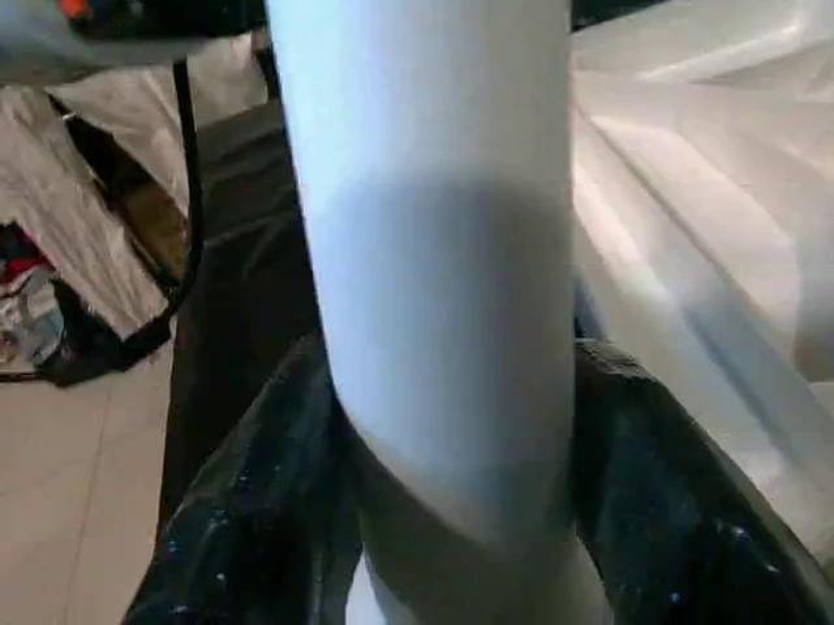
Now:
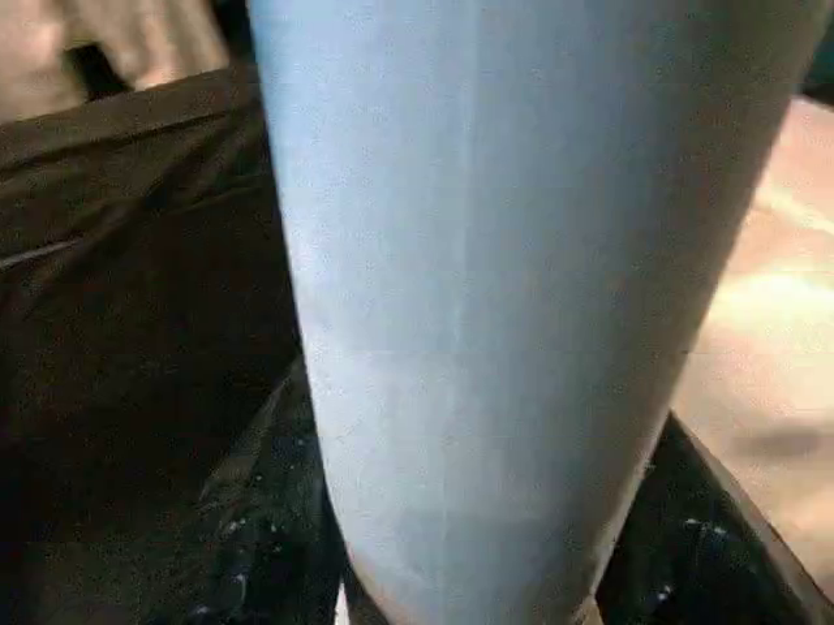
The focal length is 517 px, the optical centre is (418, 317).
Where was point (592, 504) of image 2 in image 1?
on the gripper
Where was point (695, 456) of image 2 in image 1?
on the gripper
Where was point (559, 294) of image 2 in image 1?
out of view
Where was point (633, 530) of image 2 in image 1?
on the gripper
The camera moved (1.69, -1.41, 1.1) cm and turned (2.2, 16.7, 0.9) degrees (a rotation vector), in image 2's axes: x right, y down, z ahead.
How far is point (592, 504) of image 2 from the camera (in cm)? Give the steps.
In image 1: it moves with the camera, so can't triangulate
Depth ≈ 6.2 cm
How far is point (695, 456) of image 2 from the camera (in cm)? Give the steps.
In image 1: it moves with the camera, so can't triangulate
Depth ≈ 7.0 cm
